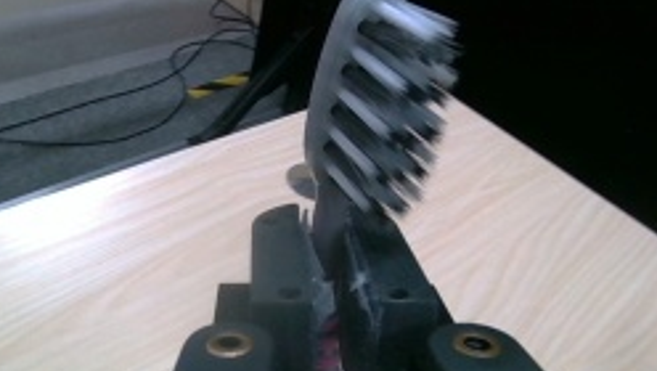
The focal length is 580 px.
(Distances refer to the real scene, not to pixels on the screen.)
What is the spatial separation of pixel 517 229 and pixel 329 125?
46.1cm

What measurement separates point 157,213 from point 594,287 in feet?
1.166

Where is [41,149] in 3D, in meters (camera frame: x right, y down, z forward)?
(-0.700, -0.089, 1.338)

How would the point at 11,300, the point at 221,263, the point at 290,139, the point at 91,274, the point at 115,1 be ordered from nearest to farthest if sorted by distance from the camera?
the point at 11,300
the point at 91,274
the point at 221,263
the point at 290,139
the point at 115,1

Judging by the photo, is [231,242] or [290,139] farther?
[290,139]

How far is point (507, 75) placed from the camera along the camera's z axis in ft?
3.652

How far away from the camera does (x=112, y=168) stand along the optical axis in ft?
4.471

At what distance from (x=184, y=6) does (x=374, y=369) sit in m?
2.049

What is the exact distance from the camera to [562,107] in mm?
1040

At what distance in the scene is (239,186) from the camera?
1.519 ft

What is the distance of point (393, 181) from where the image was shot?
8.6 cm

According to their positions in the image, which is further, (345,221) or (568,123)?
(568,123)

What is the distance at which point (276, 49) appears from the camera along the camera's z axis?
1.562 m

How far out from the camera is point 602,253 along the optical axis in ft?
1.726

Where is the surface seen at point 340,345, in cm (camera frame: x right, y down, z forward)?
(0.2, 2.5, 9.1)

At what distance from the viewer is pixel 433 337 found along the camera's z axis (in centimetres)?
7.4

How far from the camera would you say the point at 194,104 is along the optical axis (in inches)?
65.26

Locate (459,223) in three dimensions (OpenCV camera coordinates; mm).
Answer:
(110, 33, 504)

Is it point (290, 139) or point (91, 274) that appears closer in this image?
point (91, 274)

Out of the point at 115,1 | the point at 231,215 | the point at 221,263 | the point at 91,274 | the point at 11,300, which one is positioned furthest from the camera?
the point at 115,1

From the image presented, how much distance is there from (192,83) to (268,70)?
32.0 centimetres

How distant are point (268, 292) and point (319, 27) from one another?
1.511 metres

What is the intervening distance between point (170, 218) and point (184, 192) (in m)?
0.031
